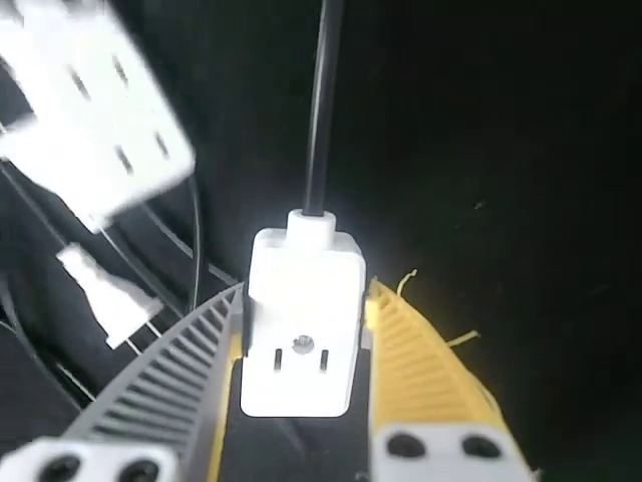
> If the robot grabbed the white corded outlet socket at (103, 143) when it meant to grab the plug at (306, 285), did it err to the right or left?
Left
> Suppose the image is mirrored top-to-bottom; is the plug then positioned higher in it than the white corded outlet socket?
Yes
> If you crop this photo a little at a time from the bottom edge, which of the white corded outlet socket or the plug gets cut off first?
The plug
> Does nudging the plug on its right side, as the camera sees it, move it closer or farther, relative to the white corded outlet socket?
Closer
